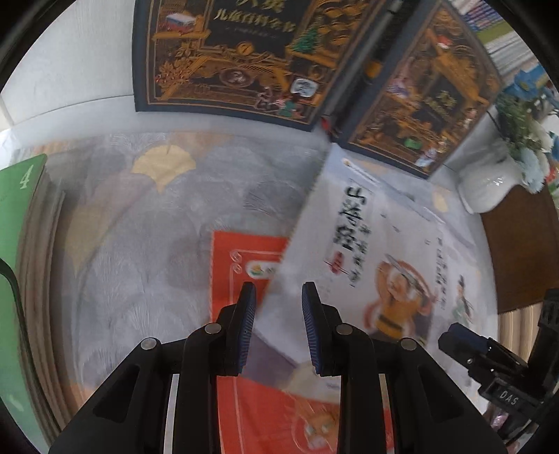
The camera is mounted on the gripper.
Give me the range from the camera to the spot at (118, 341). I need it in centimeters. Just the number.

9.8

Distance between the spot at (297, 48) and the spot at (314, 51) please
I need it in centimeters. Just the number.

1.5

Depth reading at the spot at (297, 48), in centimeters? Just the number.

13.2

